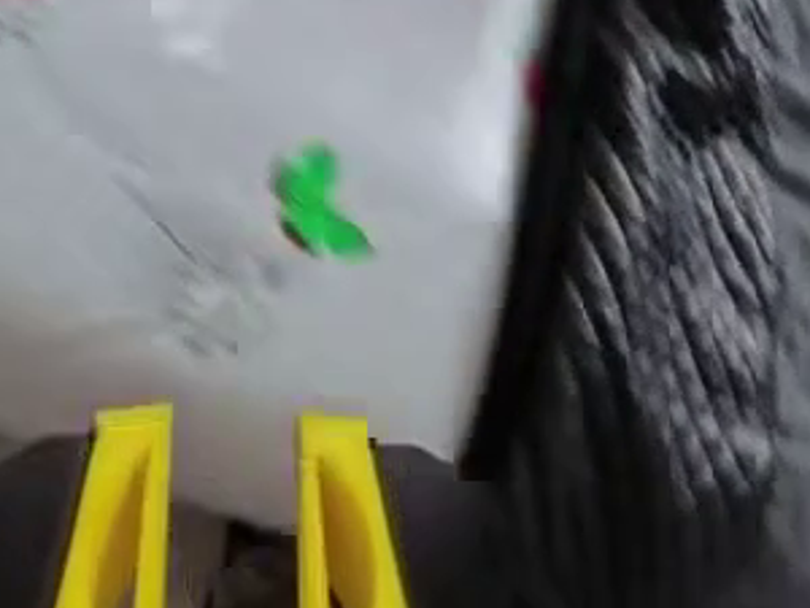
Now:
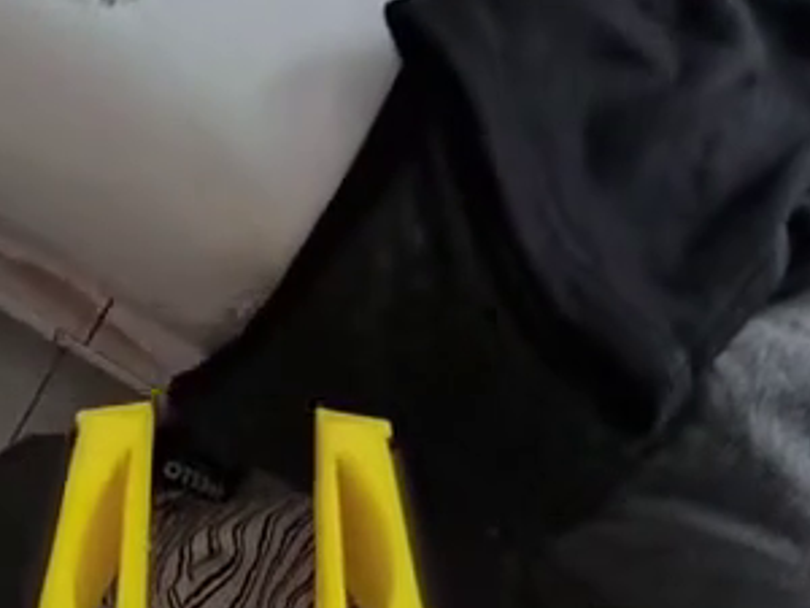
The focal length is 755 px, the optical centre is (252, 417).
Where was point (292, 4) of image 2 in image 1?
[394, 312]
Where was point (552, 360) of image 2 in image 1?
[637, 565]
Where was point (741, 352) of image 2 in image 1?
[790, 504]
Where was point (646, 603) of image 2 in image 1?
out of view
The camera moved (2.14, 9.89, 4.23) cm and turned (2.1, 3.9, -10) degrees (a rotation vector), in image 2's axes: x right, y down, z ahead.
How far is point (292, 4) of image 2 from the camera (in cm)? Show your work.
In image 1: (394, 312)
Lens distortion: too large to triangulate
Estimated depth: about 19.8 cm
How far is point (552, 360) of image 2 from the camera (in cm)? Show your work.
In image 1: (637, 565)
Lens distortion: too large to triangulate
Estimated depth: about 20.8 cm
